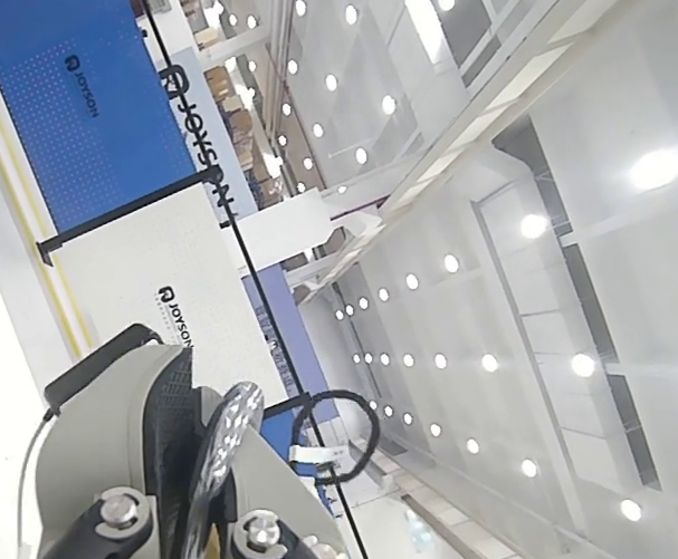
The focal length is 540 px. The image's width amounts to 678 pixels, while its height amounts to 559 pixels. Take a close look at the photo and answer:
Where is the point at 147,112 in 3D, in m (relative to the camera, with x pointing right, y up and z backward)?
(-1.075, 0.961, -3.119)

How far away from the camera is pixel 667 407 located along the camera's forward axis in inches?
197.69

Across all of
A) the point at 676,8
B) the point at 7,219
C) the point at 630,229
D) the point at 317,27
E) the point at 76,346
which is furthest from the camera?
the point at 317,27

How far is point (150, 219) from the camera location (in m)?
3.080

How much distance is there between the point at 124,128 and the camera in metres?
3.088

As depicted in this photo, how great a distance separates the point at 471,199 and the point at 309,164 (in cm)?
263.2

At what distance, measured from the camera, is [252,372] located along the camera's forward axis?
307.3 centimetres

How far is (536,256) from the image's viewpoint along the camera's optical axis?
5.892m

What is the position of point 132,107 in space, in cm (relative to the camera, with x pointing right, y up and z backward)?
(-116.3, 99.0, -310.5)

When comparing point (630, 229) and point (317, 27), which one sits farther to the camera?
point (317, 27)

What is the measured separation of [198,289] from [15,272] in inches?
40.56

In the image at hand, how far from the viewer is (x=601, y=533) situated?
19.855ft

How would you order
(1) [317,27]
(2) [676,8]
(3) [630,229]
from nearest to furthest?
1. (2) [676,8]
2. (3) [630,229]
3. (1) [317,27]

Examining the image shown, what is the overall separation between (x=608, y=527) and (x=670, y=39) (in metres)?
4.528

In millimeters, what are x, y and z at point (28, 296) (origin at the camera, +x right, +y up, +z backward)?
(-1521, -41, -2445)

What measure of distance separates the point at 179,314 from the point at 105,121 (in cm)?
117.7

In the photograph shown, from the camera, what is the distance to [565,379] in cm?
597.2

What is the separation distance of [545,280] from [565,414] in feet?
4.731

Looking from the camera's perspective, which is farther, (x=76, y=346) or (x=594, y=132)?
(x=594, y=132)

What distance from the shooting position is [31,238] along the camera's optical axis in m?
2.862

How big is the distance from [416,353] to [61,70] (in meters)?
6.294

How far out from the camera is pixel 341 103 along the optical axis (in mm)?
7705

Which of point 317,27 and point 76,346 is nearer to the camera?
point 76,346
